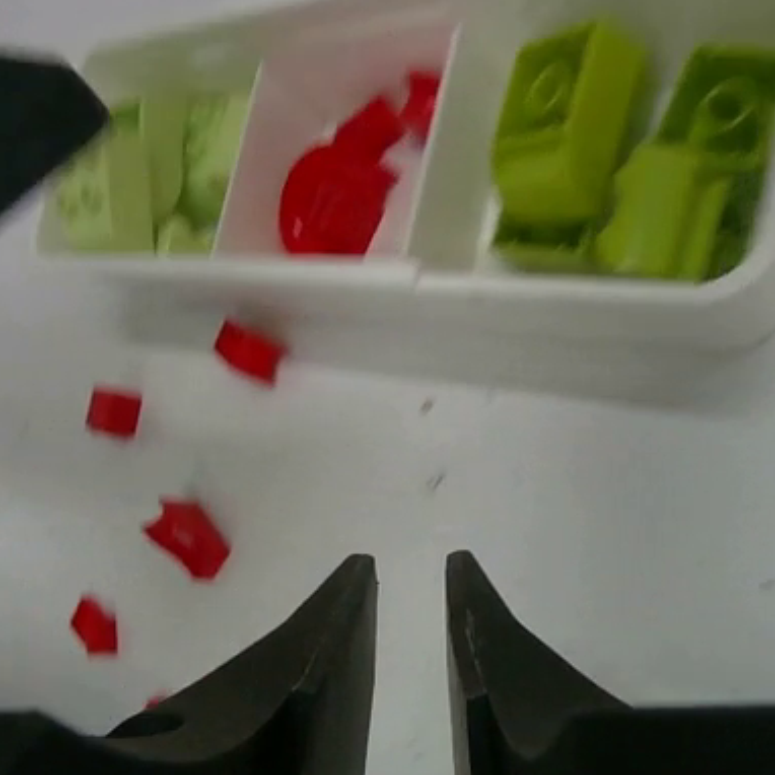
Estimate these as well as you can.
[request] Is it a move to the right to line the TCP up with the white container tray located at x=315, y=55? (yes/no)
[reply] No.
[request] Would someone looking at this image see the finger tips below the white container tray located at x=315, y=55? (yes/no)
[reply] Yes.
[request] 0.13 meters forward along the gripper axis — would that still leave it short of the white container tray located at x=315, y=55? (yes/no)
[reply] Yes.
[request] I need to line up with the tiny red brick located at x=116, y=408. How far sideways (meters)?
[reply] left by 0.135
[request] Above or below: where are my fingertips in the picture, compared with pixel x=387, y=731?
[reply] Above.
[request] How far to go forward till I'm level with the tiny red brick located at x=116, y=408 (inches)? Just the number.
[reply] 6.5
